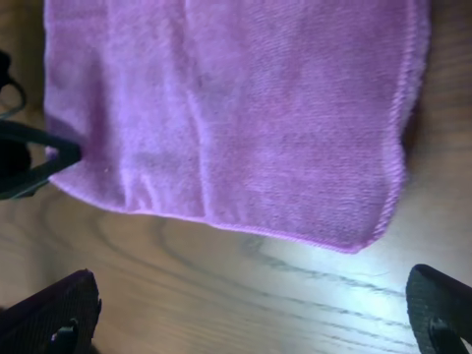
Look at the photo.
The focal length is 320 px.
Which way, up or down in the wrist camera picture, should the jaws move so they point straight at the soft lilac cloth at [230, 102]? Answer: Up
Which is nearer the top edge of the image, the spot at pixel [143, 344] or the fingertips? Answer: The fingertips
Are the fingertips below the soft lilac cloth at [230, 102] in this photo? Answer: Yes
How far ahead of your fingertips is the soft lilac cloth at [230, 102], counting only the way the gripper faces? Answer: 13.6 centimetres
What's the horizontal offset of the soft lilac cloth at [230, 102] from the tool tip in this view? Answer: Left by 1.1 centimetres
